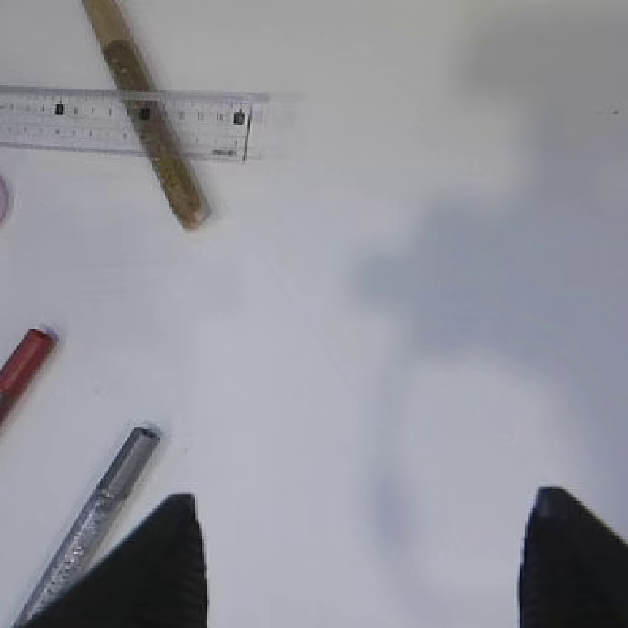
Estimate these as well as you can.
What's the approach-axis offset to the ruler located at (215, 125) from the fingertips? Tell me briefly.

Close to 0.272 metres.

Figure out whether the ruler lies left or right of the hand. Tell me briefly.

Confirmed: left.

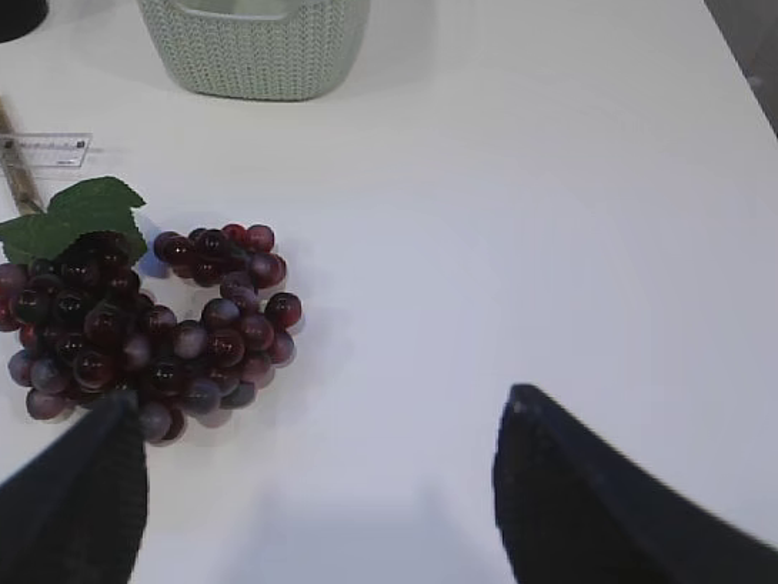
What's the approach-axis offset to the ruler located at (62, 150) from the fingertips? Tell me briefly.

Close to 0.358 metres.

Figure out whether the ruler lies left or right of the hand. Tell me briefly.

Confirmed: left.

